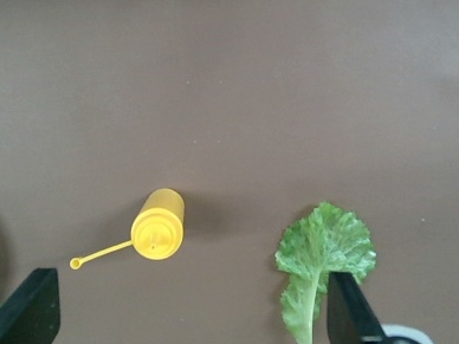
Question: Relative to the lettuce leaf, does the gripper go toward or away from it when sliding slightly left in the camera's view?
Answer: away from

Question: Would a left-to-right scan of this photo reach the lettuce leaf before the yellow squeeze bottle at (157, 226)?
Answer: no

